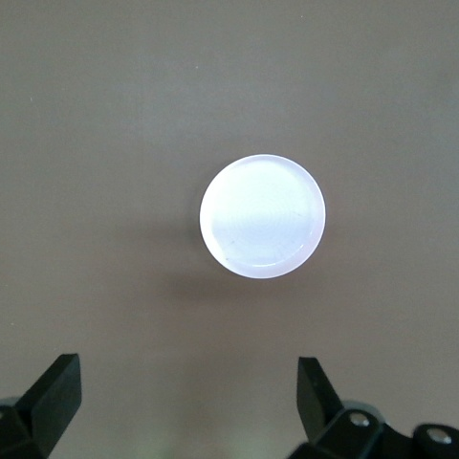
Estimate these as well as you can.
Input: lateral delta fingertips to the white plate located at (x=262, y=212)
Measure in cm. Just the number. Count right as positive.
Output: 8.3
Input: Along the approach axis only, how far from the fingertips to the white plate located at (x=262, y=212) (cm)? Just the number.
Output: 39.8
